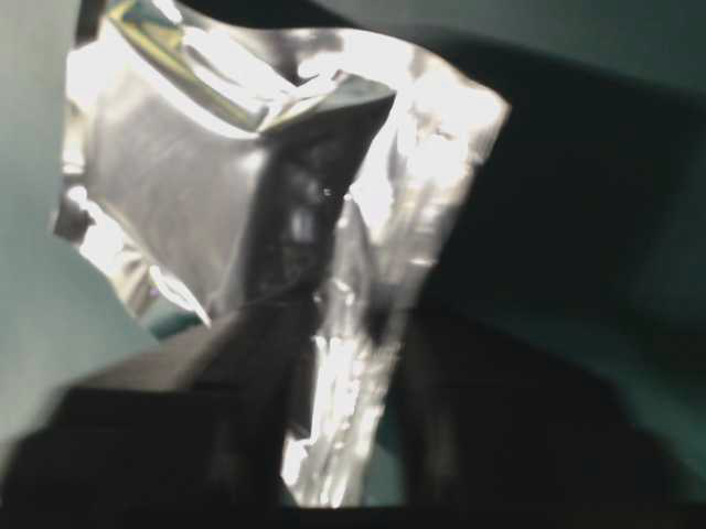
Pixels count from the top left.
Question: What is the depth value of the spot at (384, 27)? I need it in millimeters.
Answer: approx. 166 mm

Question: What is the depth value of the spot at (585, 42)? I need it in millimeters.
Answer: approx. 119 mm

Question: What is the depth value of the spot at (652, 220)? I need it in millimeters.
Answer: approx. 115 mm

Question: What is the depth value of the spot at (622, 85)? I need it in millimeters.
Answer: approx. 115 mm

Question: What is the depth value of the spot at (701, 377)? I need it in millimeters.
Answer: approx. 113 mm

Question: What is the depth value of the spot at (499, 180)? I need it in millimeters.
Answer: approx. 137 mm

